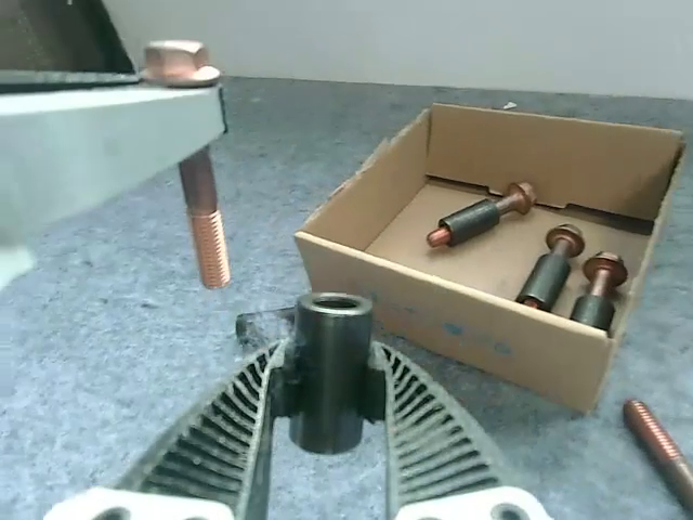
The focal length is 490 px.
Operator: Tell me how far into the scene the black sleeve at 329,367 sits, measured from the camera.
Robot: Estimated at 11.0 centimeters.
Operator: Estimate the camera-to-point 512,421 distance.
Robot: 21.2 centimeters from the camera.
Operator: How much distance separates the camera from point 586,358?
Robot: About 18.5 centimeters from the camera.
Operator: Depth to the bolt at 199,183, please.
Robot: That's 14.4 centimeters.
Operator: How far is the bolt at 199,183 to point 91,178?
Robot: Looks like 5.5 centimeters.
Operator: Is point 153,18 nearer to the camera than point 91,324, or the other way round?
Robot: That would be point 91,324.
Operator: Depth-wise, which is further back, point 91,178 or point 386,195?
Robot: Probably point 386,195.
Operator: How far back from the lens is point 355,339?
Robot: 11.0 centimeters or so.
